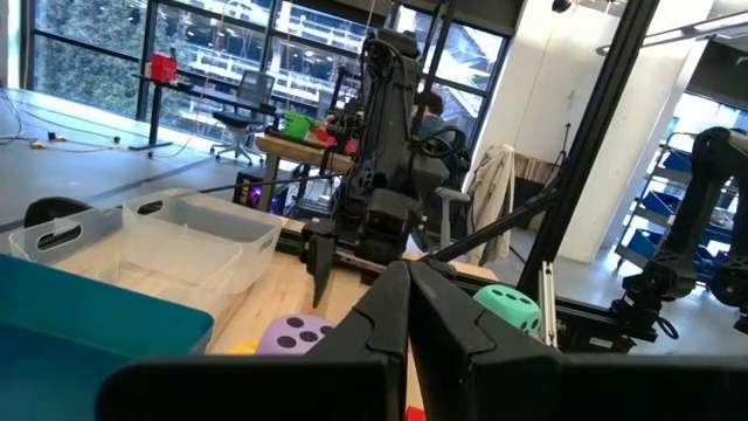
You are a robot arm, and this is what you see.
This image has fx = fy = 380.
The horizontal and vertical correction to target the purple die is 0.084 m to the left and 0.166 m down.
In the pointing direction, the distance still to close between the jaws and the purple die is 0.195 m.
